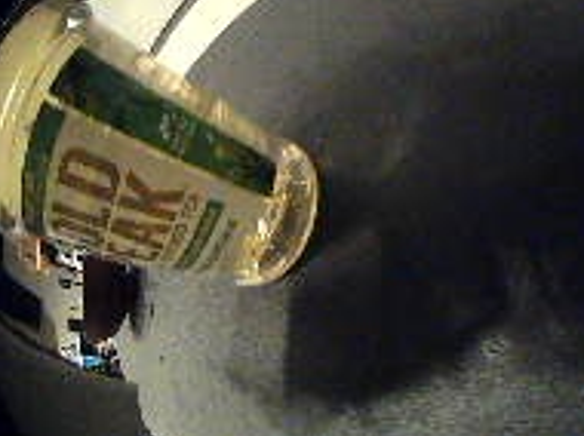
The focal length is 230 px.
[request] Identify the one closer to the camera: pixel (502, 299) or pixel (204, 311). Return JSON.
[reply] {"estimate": "pixel (502, 299)"}
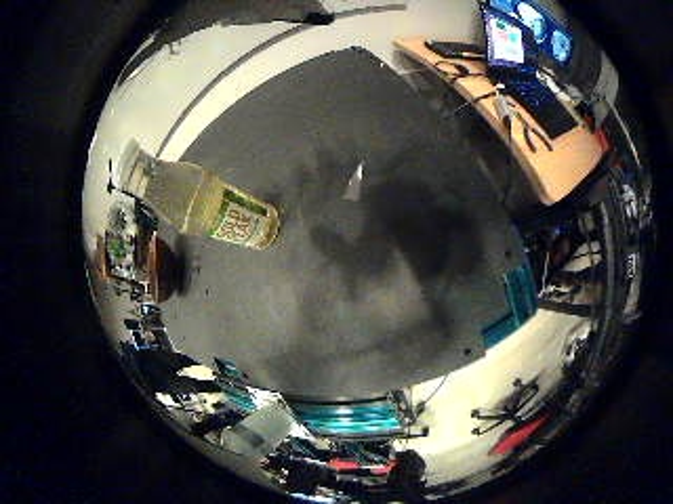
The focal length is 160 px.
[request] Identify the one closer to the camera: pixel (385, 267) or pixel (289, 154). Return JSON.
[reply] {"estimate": "pixel (385, 267)"}
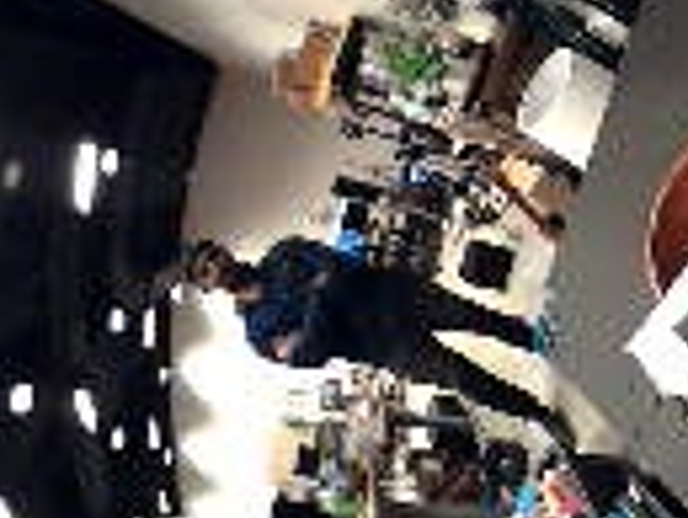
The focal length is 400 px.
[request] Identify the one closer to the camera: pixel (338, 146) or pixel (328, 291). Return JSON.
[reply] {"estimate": "pixel (328, 291)"}
